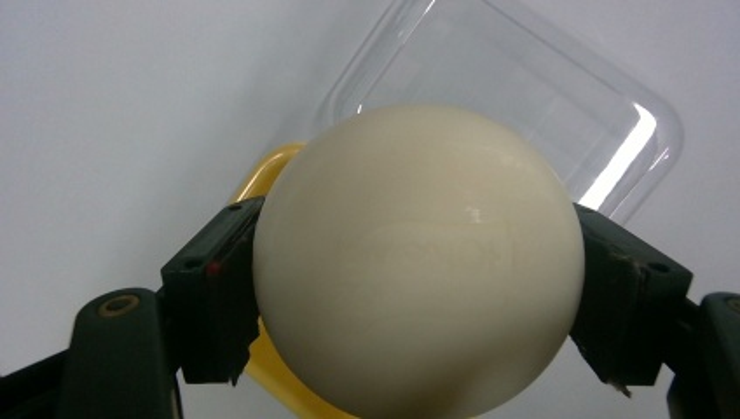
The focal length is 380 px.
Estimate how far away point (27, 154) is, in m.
0.212
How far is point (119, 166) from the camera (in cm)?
20.4
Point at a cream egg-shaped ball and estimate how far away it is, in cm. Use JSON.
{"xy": [419, 247], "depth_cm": 6.7}
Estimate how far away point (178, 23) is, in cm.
19.4
